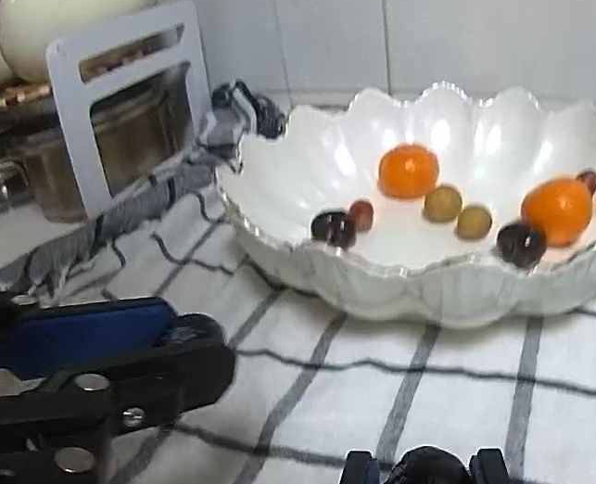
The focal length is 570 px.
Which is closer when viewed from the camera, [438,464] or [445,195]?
[438,464]

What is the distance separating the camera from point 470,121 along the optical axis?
0.442m

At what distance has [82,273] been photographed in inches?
15.83

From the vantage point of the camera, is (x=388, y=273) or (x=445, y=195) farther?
(x=445, y=195)

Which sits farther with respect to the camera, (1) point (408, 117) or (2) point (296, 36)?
(2) point (296, 36)

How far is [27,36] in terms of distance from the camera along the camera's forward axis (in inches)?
17.76

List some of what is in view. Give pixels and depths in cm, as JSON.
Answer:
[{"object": "cream teapot", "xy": [72, 0], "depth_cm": 44.3}, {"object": "steel pot", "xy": [128, 139], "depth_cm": 50.1}]

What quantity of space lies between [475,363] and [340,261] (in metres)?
0.088

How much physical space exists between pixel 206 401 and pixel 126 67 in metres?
0.389

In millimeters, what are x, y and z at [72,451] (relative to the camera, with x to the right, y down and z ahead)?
(-42, 35, 91)

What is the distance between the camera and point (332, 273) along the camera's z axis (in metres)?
0.251

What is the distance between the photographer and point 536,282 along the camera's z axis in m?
0.226

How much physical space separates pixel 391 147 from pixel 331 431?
26.6 centimetres

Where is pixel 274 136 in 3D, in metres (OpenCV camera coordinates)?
(-0.024, -0.100, 0.540)

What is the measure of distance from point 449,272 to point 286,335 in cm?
11.8

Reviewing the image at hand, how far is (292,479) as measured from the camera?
0.222 meters

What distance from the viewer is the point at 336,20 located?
49.8 cm

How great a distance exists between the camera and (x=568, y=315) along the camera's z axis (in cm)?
28.1
